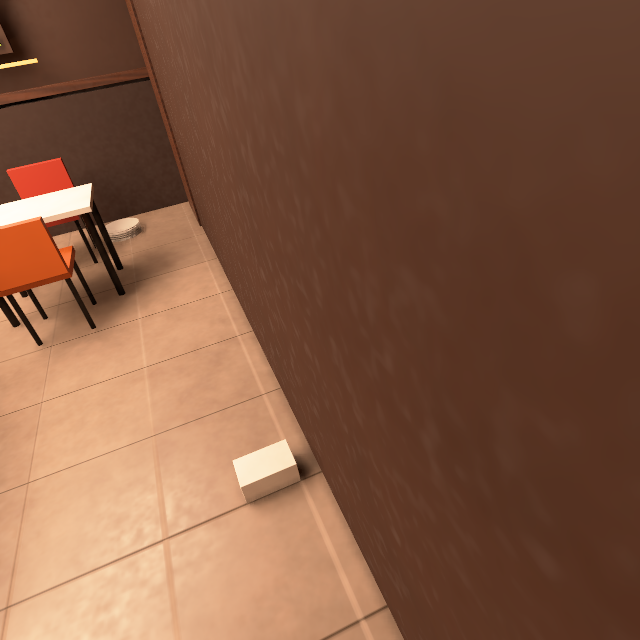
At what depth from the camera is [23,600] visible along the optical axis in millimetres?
1714

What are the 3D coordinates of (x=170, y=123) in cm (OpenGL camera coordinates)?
(-130.6, 171.7, -391.4)

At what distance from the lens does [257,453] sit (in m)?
1.980

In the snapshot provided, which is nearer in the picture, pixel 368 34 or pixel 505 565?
pixel 368 34

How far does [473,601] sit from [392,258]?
0.588 metres

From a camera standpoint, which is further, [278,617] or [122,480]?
[122,480]

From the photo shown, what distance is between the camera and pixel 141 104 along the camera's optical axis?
448.1cm

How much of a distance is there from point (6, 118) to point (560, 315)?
17.147 feet

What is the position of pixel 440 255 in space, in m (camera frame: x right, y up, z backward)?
(0.132, 0.071, -0.491)

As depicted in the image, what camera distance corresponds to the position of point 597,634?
0.446 metres

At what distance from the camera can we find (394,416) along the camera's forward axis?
0.814 meters

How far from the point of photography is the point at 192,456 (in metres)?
2.166

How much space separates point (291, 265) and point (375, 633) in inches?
48.72

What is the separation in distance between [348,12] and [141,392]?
246.1cm

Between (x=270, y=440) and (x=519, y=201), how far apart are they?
1.991 metres

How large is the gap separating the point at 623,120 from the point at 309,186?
631 millimetres

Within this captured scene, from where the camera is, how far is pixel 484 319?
45.2cm

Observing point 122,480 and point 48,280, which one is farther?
point 48,280

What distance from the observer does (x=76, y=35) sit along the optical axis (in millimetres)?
4118

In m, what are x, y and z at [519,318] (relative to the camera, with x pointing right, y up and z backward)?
(0.179, 0.001, -0.401)

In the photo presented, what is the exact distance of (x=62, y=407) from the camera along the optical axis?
8.444 ft

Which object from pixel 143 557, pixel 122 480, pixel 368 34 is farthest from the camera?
pixel 122 480

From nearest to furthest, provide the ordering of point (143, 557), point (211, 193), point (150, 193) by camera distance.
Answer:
point (143, 557), point (211, 193), point (150, 193)
